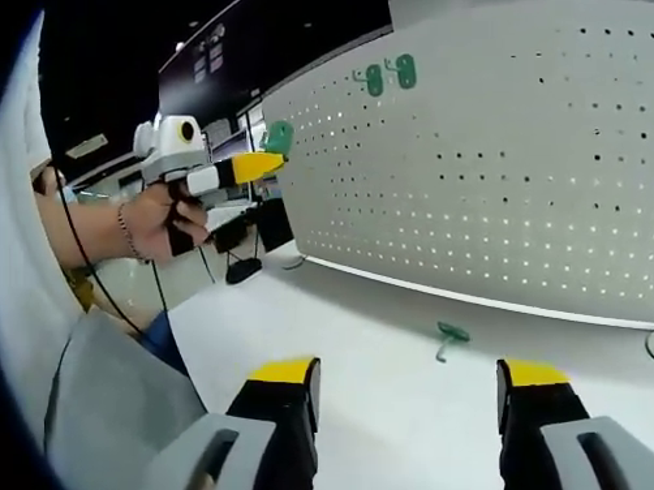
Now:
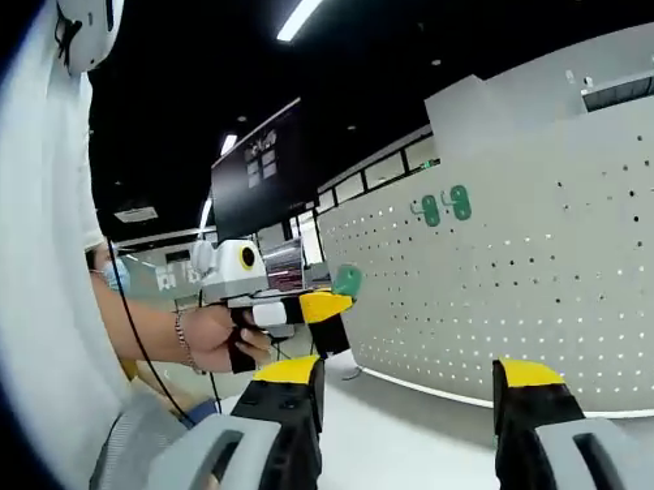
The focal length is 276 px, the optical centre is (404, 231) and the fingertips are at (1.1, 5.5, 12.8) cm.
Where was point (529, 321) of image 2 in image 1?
[472, 197]
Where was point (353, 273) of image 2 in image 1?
[285, 130]
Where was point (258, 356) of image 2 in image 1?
[196, 232]
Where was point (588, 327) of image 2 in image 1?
[535, 210]
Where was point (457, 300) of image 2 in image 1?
[399, 174]
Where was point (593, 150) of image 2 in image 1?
[553, 30]
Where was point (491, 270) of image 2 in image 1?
[434, 141]
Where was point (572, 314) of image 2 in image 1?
[519, 194]
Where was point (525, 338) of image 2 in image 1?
[467, 216]
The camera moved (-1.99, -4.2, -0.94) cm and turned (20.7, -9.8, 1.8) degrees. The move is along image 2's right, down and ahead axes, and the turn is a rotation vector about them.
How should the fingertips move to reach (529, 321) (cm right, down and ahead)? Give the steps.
Same point in image 1: (472, 197)
Lens distortion: too large to triangulate
Depth ~ 30.3 cm
Right of the camera ~ 15.5 cm
Down from the camera ~ 11.1 cm
From the fingertips = (right, down, depth) - fingertips = (15.5, 11.1, 30.3) - (1.1, 5.5, 12.8) = (14.4, 5.6, 17.5) cm
Would the fingertips close on that exact spot? no
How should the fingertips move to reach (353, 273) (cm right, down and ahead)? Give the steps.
Same point in image 1: (285, 130)
Lens distortion: too large to triangulate
Depth ~ 25.9 cm
Right of the camera = (x - centre x) * depth / focal length = (353 - 404) * 25.9 / 276 = -4.8 cm
Down from the camera = (y - centre y) * depth / focal length = (273 - 231) * 25.9 / 276 = 3.9 cm
From the fingertips = (right, down, depth) - fingertips = (-4.8, 3.9, 25.9) - (1.1, 5.5, 12.8) = (-5.9, -1.6, 13.1) cm
Would the fingertips close on that exact spot? no
